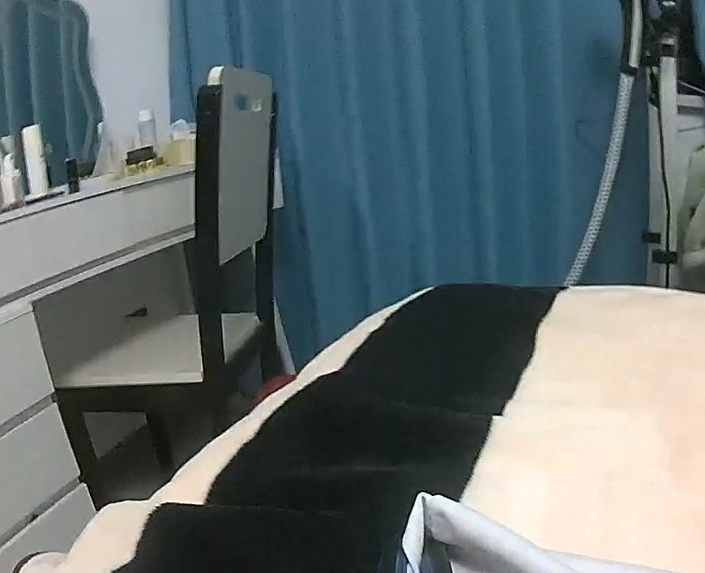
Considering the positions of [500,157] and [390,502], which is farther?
[500,157]

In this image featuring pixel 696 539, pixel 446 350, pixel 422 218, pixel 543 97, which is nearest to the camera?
pixel 696 539

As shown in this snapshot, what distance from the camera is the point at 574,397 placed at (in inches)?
11.71

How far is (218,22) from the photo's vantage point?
1602mm

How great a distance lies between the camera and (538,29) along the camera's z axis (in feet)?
4.227

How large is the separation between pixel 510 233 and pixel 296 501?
1.297m

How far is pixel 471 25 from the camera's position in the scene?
4.423 ft

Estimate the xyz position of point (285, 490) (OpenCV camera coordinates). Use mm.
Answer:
(-27, 79, 227)

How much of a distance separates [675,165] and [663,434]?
983 mm

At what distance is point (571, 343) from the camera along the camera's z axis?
0.357m

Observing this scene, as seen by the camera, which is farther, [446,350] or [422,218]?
[422,218]

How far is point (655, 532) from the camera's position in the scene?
0.197 meters

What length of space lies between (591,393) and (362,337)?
142 mm

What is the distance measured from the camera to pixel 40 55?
48.42 inches

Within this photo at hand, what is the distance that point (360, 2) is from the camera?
144.0cm

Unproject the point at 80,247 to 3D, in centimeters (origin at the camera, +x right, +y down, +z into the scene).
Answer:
(-50.8, -9.2, 105.7)

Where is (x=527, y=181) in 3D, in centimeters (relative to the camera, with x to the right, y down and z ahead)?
(40.6, -25.9, 139.1)

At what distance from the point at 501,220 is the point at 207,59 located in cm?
95.5

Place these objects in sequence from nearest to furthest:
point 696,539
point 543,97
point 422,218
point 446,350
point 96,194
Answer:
1. point 696,539
2. point 446,350
3. point 96,194
4. point 543,97
5. point 422,218

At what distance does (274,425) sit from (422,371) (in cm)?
9.3

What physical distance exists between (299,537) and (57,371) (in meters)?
1.146

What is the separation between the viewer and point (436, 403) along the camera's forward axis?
0.968 feet

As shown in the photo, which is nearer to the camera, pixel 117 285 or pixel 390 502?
pixel 390 502
